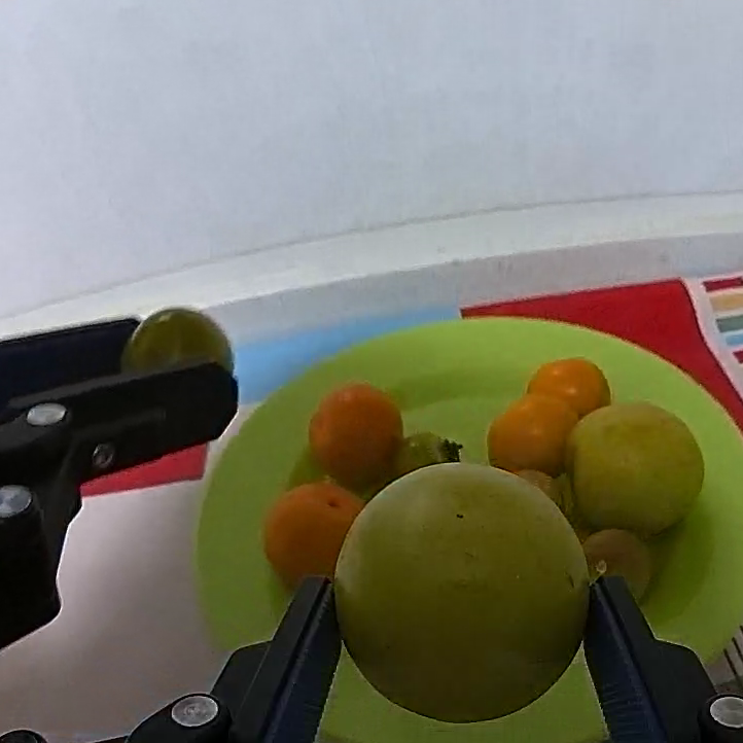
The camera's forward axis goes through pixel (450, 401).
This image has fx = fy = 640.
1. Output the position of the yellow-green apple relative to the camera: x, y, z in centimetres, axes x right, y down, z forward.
(5.8, 1.7, 20.7)
